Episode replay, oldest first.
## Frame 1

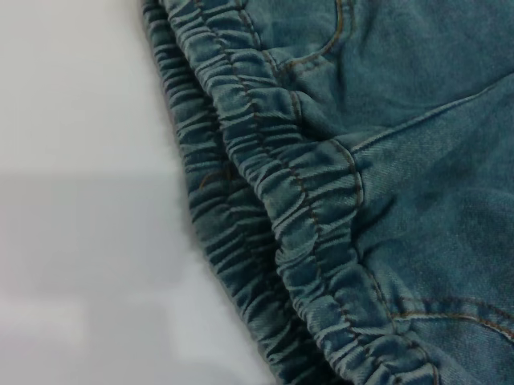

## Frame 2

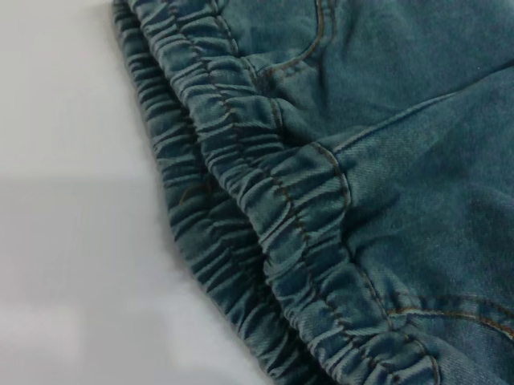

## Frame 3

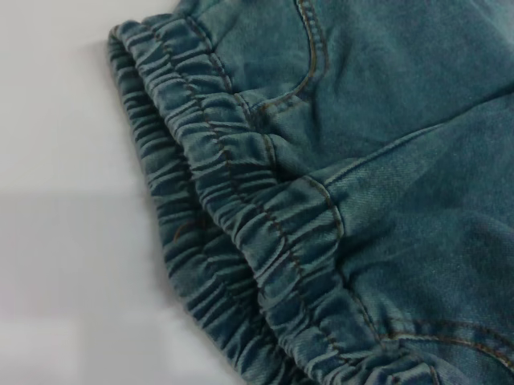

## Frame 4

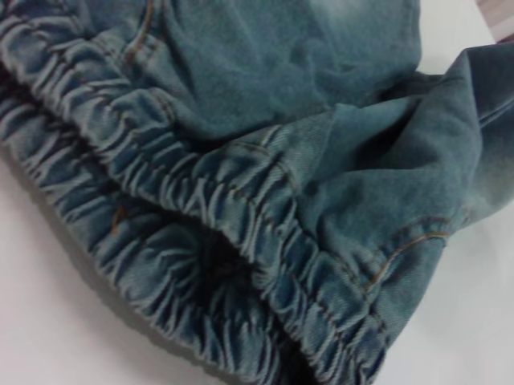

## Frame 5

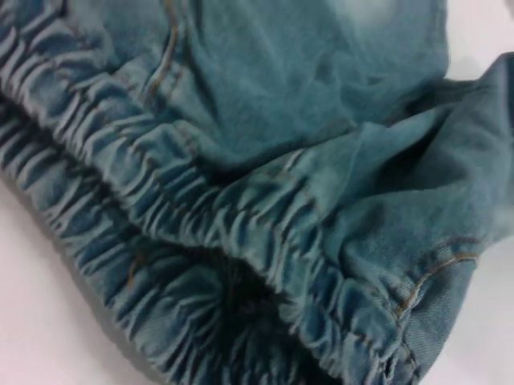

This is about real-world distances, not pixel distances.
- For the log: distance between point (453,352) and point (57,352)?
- Approx. 24.6 cm.
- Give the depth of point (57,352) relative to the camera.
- Approx. 14.7 cm.
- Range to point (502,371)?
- Approx. 33.8 cm.
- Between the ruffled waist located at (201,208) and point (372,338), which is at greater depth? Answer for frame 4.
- Point (372,338).
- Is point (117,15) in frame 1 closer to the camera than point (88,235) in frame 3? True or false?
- False.
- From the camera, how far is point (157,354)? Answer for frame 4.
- Approx. 17.5 cm.
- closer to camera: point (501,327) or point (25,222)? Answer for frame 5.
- Point (25,222).
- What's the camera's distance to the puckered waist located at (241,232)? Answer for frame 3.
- Approx. 21.0 cm.
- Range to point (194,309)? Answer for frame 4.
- Approx. 17.6 cm.
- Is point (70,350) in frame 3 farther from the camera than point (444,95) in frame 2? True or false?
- False.
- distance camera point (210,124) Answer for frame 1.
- Approx. 22.8 cm.
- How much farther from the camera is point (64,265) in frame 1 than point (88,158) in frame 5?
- 4.3 cm.
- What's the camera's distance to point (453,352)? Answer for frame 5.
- Approx. 30.4 cm.
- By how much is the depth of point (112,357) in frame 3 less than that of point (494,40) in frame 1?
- 10.1 cm.
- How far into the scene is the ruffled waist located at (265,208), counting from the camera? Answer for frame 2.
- Approx. 20.3 cm.
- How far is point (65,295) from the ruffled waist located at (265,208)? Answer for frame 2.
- Approx. 8.6 cm.
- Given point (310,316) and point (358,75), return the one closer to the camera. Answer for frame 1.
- Point (310,316).
